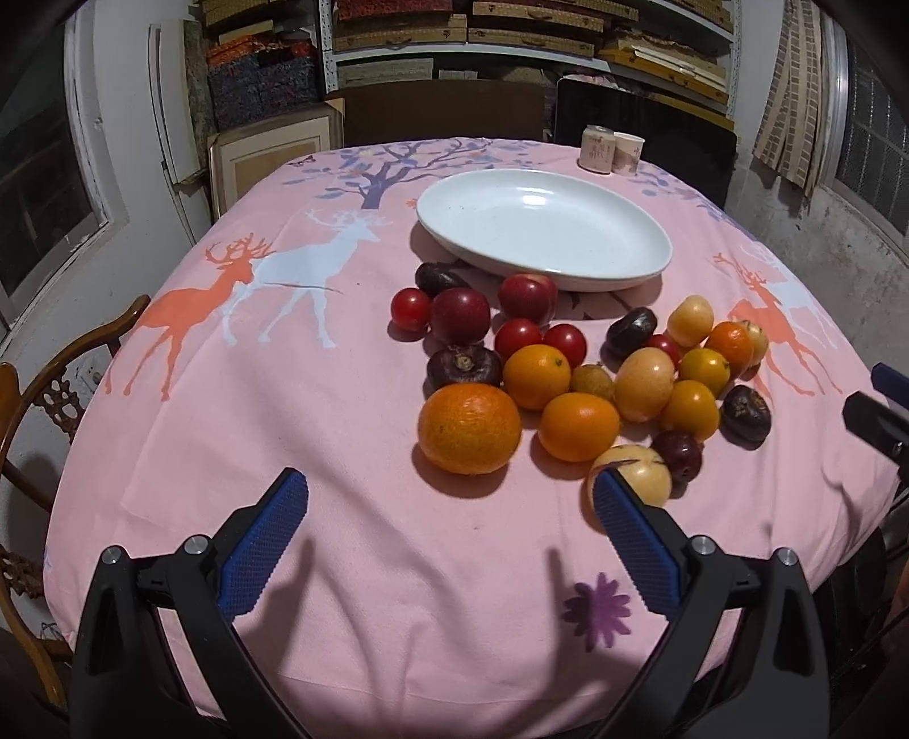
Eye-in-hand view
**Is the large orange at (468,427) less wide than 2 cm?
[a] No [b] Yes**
[a] No

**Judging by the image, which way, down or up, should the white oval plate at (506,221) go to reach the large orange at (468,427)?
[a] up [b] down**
[b] down

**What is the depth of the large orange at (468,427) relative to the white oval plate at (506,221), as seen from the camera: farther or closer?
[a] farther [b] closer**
[b] closer

